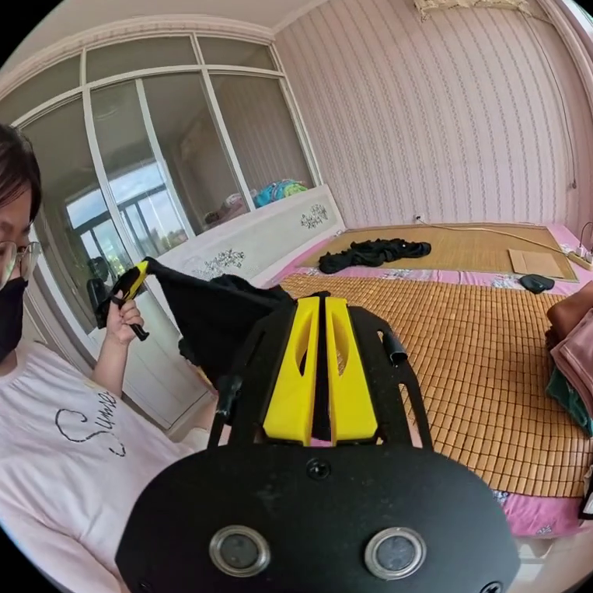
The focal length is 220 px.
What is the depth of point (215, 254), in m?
1.50
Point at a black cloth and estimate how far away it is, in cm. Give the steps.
Position in the image: (377, 252)
Opposite edges: (319, 261), (429, 244)
Apparent size = sqrt((429 - 319)^2 + (261 - 244)^2) = 111 px
Actual size: about 85.5 cm
Depth = focal length * actual size / apparent size = 220 * 85.5 / 111 = 169.5 cm
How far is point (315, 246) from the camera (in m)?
2.21
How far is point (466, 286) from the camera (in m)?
1.00
